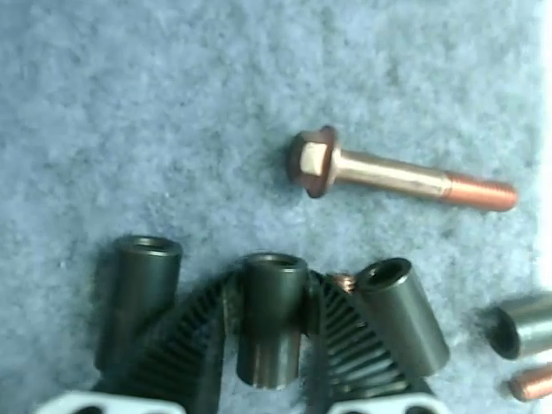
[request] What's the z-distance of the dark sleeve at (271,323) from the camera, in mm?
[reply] About 106mm.
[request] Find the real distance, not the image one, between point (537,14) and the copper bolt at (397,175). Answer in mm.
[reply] Roughly 71mm in a straight line.
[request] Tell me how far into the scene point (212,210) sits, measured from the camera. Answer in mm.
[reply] It's roughly 115mm from the lens.
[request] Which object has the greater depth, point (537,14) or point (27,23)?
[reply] It would be point (537,14).
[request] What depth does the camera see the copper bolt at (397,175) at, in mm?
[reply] Estimated at 112mm.
